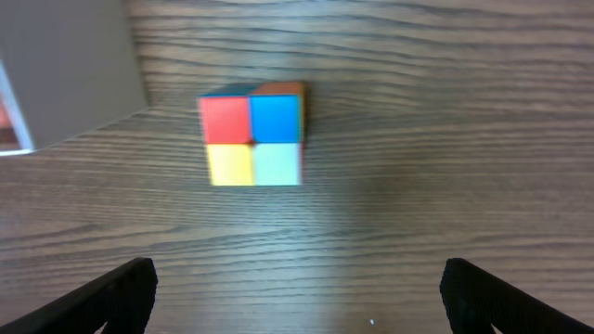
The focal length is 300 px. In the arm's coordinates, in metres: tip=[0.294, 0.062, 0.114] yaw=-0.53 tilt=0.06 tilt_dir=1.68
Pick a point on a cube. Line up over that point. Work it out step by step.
Cube: at (277, 157)
Where the gripper would land: (299, 180)
Gap right in the image ≈ -0.012 m
Gap up in the image ≈ 0.013 m
Image right, in the arm's axes = (cos(yaw), sin(yaw)) = (cos(-0.53), sin(-0.53)) = (0.863, -0.506)
Image up, in the arm's axes = (-sin(yaw), cos(yaw)) = (0.506, 0.863)
Move = gap right × image right + gap up × image up = -0.012 × (0.863, -0.506) + 0.013 × (0.506, 0.863) = (-0.004, 0.017) m
New position = tip + move = (0.294, 0.062) + (-0.004, 0.017) = (0.290, 0.079) m
Length of the move = √((-0.004)² + 0.017²) = 0.017 m
Lined up already (within 0.02 m)? 0.017 < 0.02, so yes
